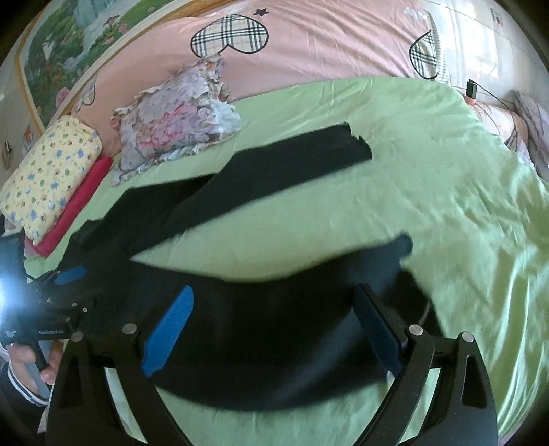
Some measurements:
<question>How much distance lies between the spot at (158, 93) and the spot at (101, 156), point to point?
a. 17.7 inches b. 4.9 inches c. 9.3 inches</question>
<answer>a</answer>
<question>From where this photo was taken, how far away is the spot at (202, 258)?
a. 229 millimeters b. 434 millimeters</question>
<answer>a</answer>
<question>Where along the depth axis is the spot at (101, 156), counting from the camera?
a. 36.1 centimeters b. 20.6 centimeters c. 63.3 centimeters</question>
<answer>c</answer>
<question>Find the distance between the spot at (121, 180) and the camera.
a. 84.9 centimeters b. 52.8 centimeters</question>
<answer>b</answer>
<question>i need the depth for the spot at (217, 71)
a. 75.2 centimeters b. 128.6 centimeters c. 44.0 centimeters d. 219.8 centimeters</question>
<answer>c</answer>
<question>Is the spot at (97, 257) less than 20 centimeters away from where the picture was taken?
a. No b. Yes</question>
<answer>a</answer>
